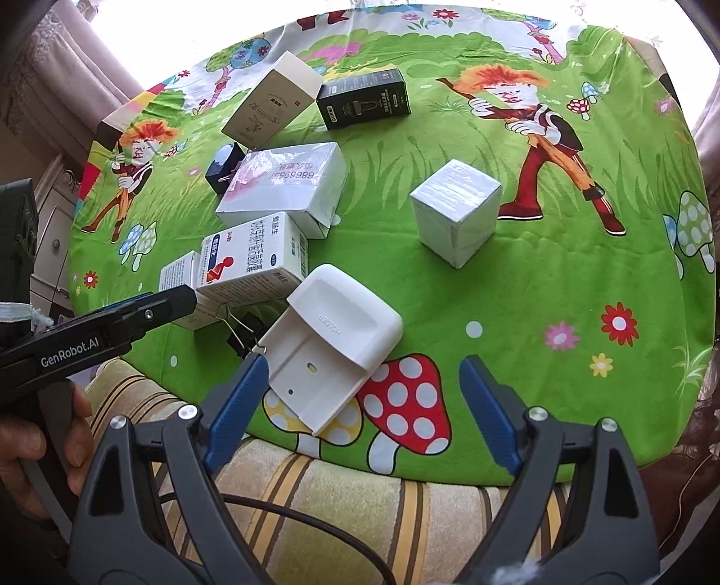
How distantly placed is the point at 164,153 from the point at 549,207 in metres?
0.555

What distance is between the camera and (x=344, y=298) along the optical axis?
14.6 cm

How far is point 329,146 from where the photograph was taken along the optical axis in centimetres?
18.2

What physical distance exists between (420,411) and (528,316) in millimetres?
83

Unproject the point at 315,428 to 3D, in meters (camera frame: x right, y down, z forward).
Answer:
(-0.028, 0.084, 0.138)

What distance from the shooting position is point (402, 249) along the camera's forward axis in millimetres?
177

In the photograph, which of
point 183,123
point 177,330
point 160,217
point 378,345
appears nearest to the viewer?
point 378,345

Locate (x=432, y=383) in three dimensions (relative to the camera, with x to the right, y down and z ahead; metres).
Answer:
(0.037, 0.057, 0.141)

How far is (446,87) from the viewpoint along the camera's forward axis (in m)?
0.244

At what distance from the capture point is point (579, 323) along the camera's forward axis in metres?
0.130

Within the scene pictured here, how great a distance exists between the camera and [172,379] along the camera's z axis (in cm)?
17.9

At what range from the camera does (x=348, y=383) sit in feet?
0.463

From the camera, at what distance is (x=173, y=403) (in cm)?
16.2

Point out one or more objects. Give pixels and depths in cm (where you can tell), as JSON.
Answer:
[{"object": "medicine box", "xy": [252, 257], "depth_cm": 15.3}, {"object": "white plastic holder", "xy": [333, 347]}, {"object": "black box", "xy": [365, 99], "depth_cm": 21.5}, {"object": "large white box", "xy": [288, 185], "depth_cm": 17.4}, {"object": "green cartoon cloth", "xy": [563, 270], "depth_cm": 14.5}, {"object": "white cube box", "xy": [455, 212], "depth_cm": 12.6}]

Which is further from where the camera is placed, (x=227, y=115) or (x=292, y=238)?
(x=227, y=115)

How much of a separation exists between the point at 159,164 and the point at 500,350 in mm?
531

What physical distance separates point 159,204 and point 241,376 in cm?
32.6

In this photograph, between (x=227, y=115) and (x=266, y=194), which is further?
(x=227, y=115)
